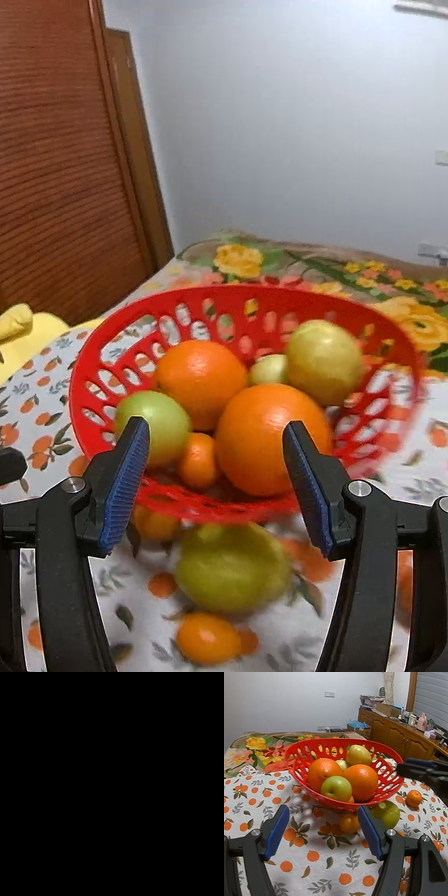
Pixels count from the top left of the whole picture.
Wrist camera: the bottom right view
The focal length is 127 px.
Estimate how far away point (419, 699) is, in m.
1.237
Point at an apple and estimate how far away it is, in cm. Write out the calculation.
Location: (335, 788)
Endpoints: (322, 783), (352, 792)
Size in the image = √((352 - 322)² + (792 - 783)²) = 31 px
Physical size ≈ 5.0 cm
Depth = focal length × physical size / size in the image = 127 × 5.0 / 31 = 20.5 cm
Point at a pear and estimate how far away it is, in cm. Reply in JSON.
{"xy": [358, 755], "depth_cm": 28.6}
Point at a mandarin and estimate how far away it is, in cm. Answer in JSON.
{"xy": [349, 823], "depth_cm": 20.3}
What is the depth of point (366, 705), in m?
1.893
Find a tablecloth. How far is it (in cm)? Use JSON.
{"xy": [275, 802], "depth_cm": 26.8}
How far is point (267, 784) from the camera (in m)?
0.311
